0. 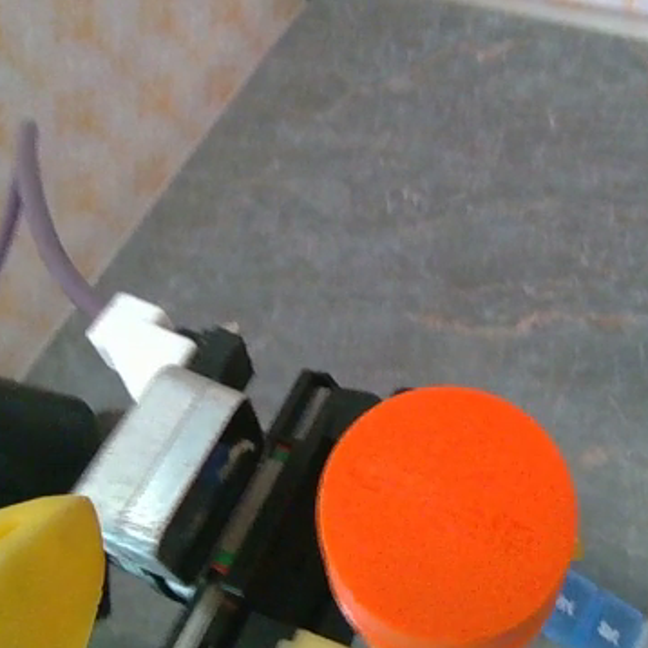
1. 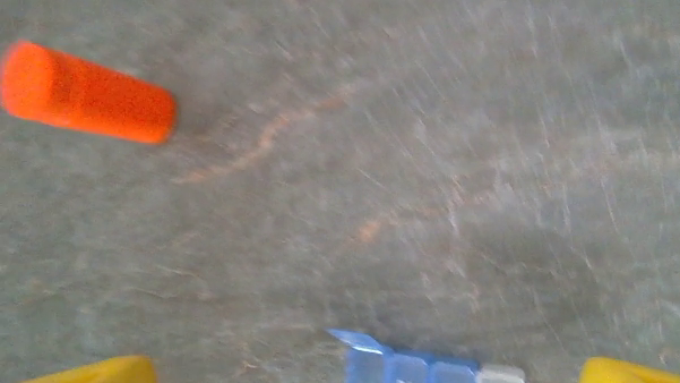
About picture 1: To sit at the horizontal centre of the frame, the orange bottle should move right.
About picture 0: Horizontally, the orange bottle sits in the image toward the right.
